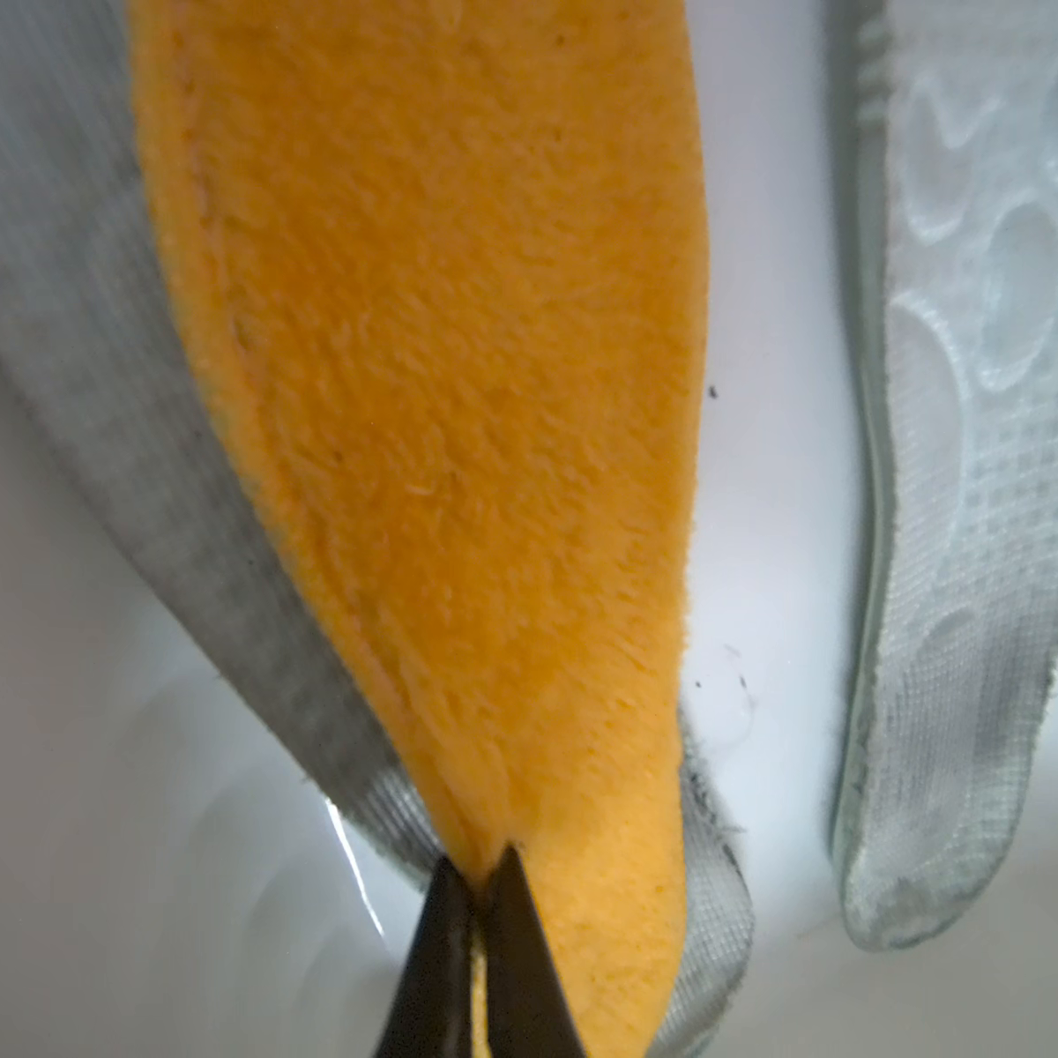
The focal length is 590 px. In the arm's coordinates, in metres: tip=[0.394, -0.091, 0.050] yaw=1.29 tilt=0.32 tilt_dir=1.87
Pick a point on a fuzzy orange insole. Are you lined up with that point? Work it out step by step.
Fuzzy orange insole: pixel (422, 174)
Where the gripper would land: (456, 782)
Error right in the picture ≈ -0.007 m
Error up in the picture ≈ 0.095 m
Picture right, in the arm's axes = (cos(yaw), sin(yaw)) = (cos(1.29), sin(1.29)) = (0.277, 0.961)
Picture up, in the arm's axes = (-sin(yaw), cos(yaw)) = (-0.961, 0.277)
Move = error right × picture right + error up × picture up = -0.007 × (0.277, 0.961) + 0.095 × (-0.961, 0.277) = (-0.093, 0.020) m
Goal = tip + move = (0.394, -0.091) + (-0.093, 0.020) = (0.301, -0.071) m
Length of the move = √((-0.093)² + 0.020²) = 0.095 m
Lined up (within 0.02 m)? 0.095 ≥ 0.02, so no
